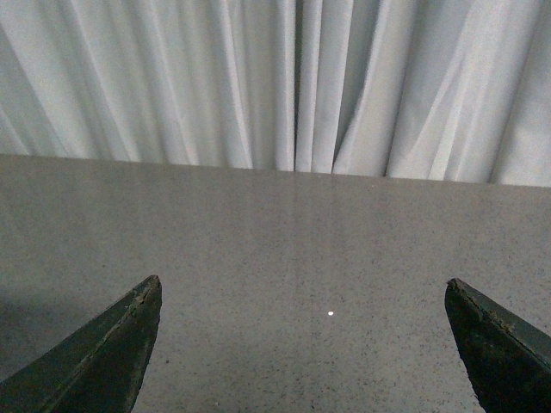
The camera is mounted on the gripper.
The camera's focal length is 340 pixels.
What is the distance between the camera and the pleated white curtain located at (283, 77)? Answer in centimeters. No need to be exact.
59 cm

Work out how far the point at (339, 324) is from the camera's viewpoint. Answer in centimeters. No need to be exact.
37 cm

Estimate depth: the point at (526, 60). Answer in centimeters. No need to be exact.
52 cm

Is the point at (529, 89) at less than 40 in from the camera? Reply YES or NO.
YES

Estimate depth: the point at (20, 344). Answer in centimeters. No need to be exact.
36 cm

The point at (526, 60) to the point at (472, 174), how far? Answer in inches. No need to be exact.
8 in

